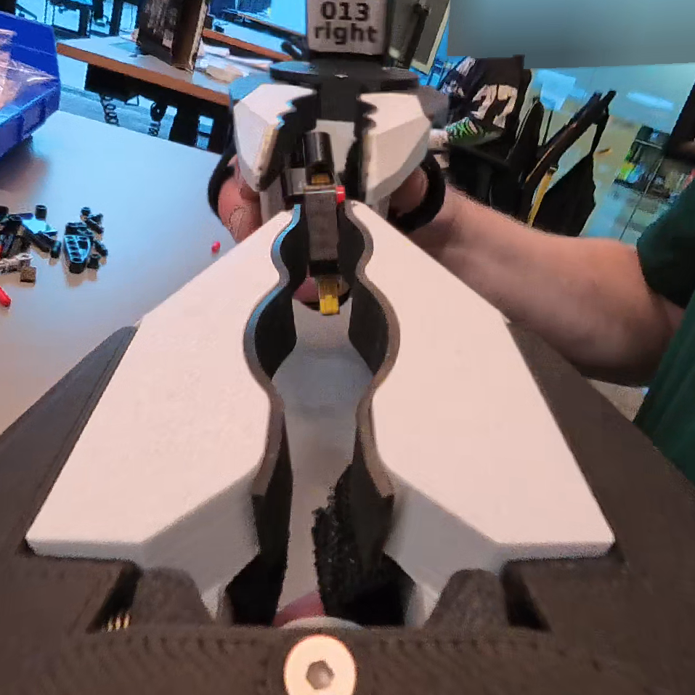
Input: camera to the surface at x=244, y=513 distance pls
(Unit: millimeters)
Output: around 72 mm
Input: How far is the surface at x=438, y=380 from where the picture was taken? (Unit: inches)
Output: around 3.4 in
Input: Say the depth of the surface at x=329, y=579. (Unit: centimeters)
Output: around 21.6 cm
